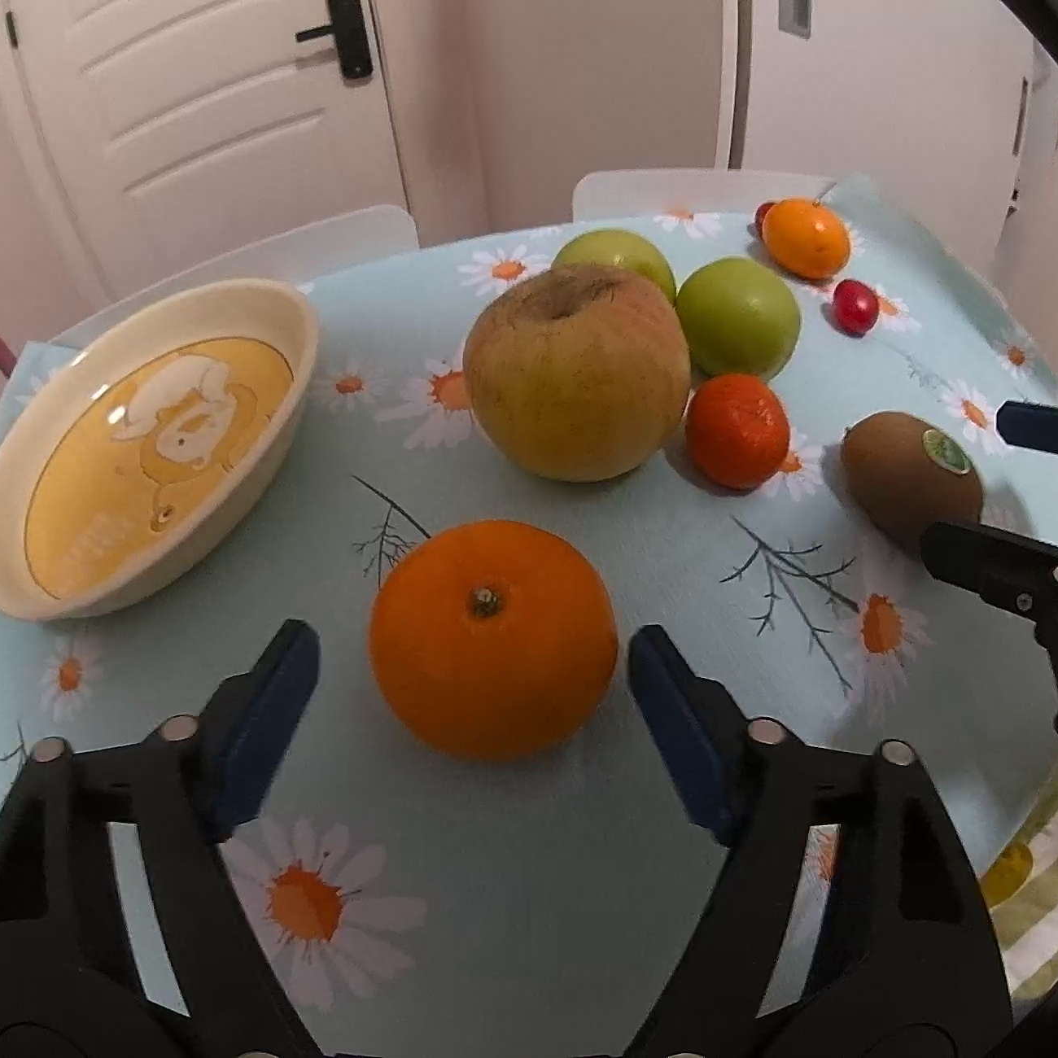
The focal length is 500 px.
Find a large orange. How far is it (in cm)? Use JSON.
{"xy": [491, 639], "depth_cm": 9.5}
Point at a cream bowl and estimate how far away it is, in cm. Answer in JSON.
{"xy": [283, 424], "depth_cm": 15.2}
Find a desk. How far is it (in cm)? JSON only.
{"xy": [545, 879], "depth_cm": 9.7}
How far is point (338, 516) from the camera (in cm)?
17.1
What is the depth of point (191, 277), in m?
0.246
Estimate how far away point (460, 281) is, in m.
0.258
